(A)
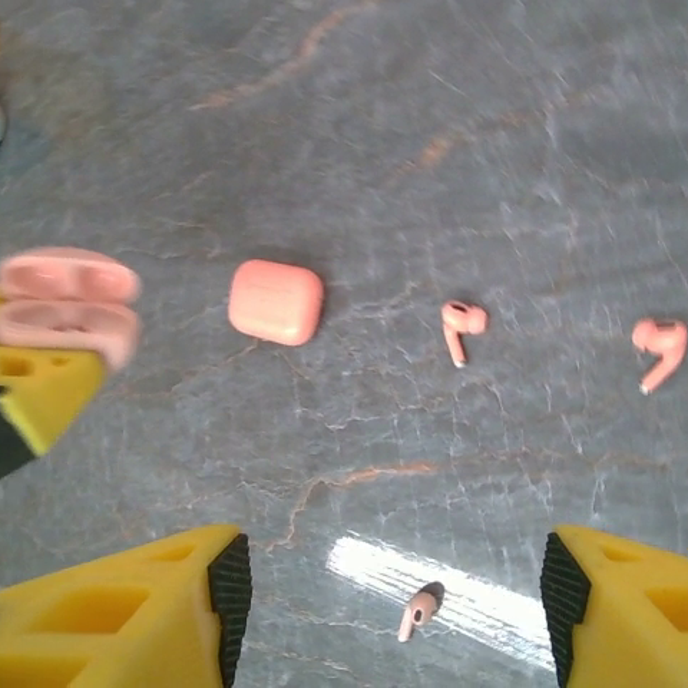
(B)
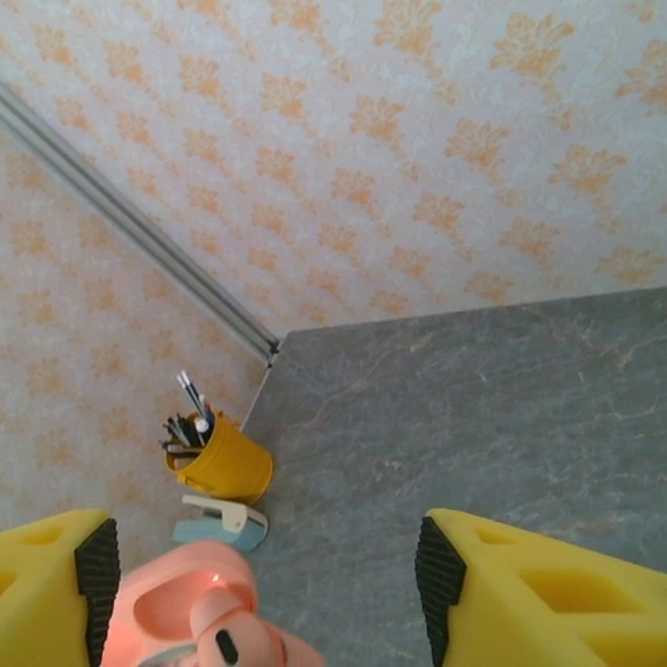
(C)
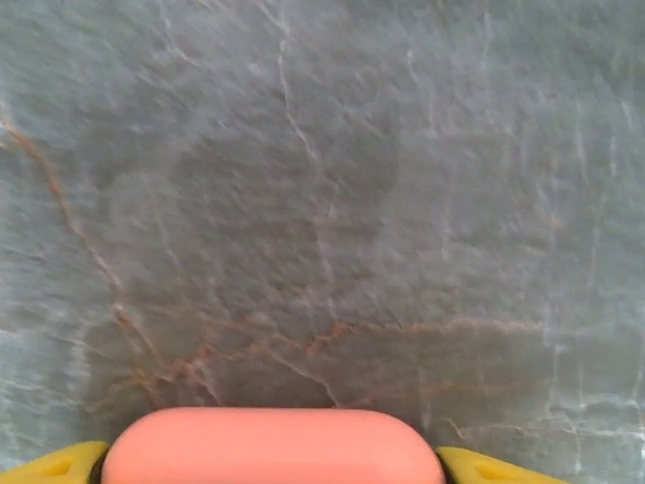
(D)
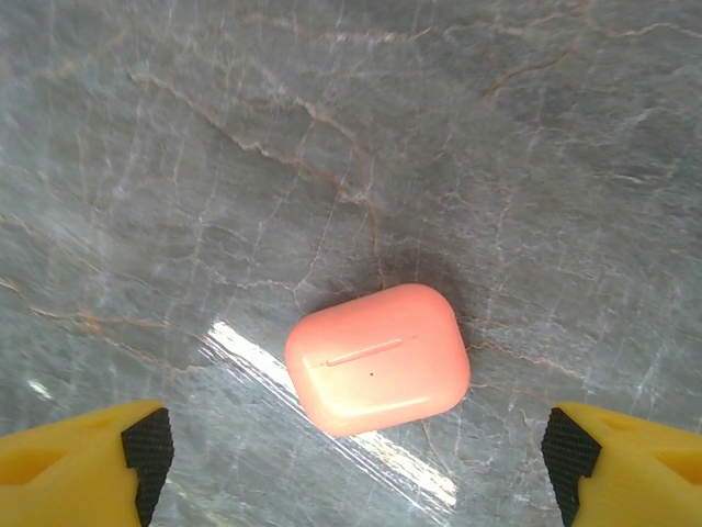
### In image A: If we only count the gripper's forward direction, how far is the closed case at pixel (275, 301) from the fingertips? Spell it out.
Twenty-three centimetres.

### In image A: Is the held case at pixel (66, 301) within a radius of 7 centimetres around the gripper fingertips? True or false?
False.

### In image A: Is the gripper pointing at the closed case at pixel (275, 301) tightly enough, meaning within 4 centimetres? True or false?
False.

